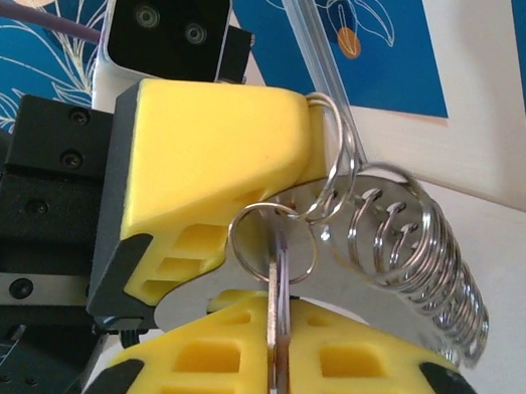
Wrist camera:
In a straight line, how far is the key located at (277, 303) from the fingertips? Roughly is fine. The key located at (277, 303) is 2 cm away.
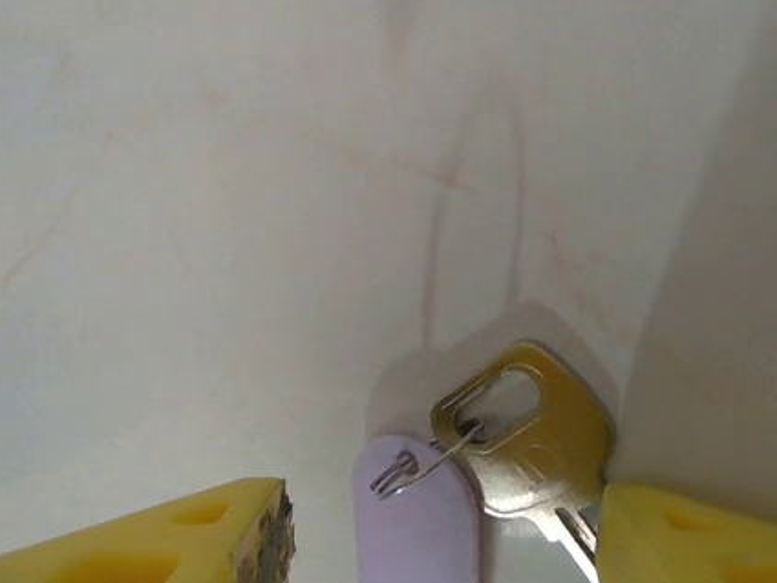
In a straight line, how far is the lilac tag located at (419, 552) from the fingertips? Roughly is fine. The lilac tag located at (419, 552) is 2 cm away.
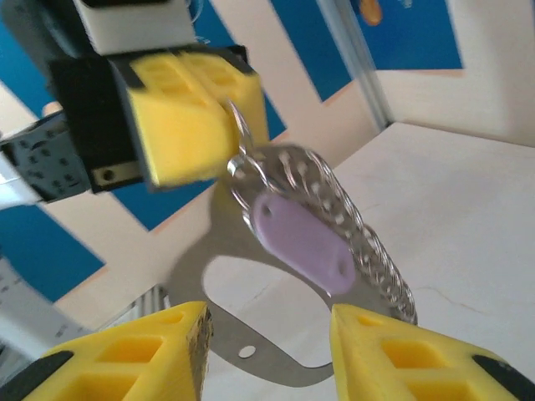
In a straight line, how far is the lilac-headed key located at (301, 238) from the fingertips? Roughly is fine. The lilac-headed key located at (301, 238) is 3 cm away.
